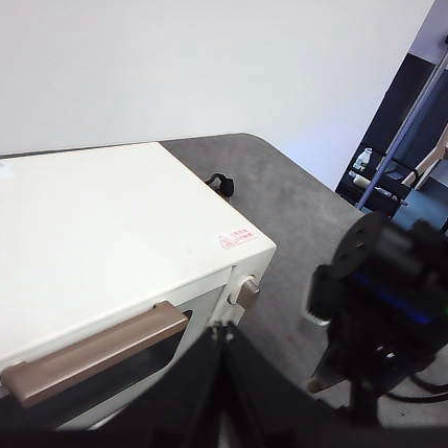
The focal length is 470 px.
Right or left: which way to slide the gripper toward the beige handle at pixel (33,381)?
Left.

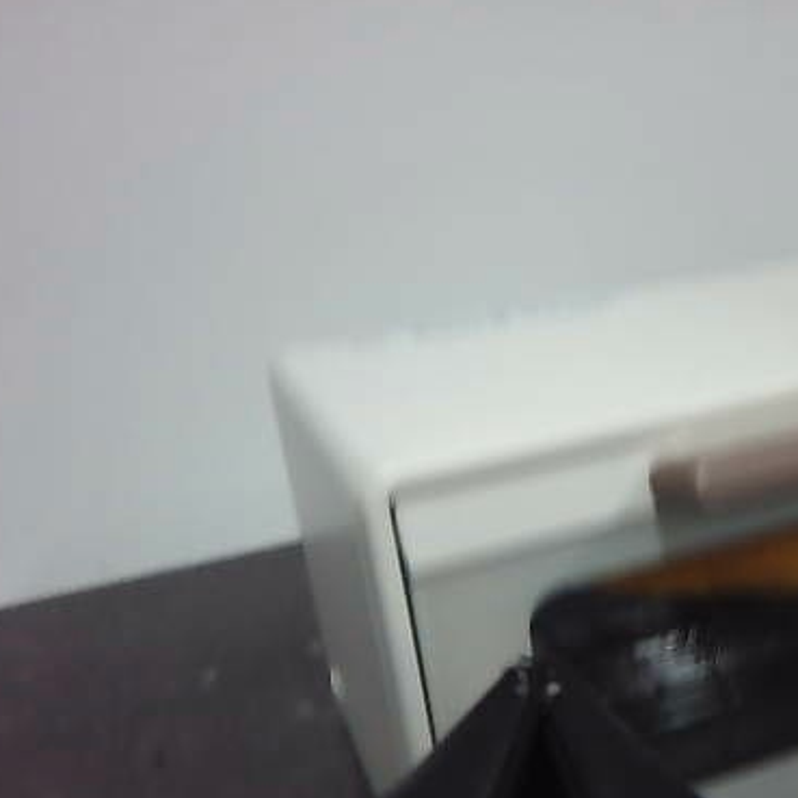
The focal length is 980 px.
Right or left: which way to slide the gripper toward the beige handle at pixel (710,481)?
Right.

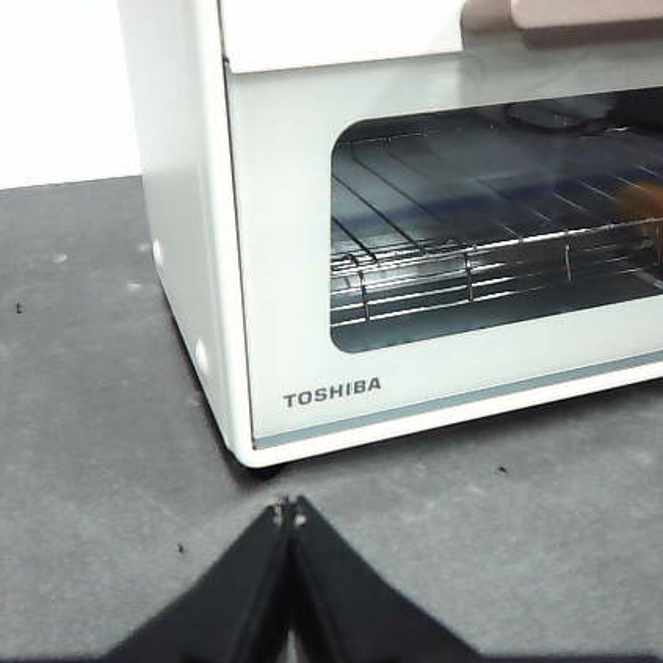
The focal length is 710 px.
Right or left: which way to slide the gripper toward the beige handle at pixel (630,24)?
Right.

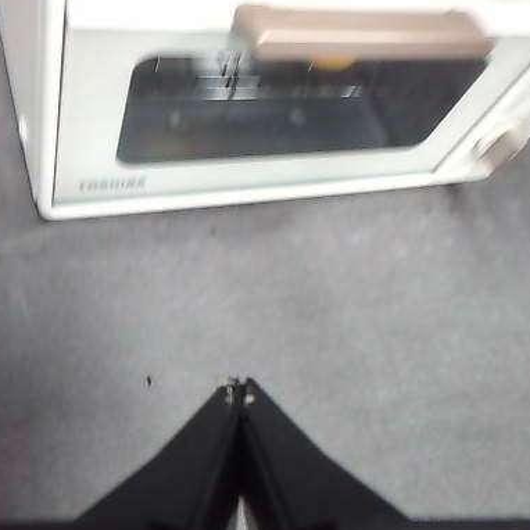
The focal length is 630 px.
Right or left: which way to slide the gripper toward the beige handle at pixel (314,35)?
Right.

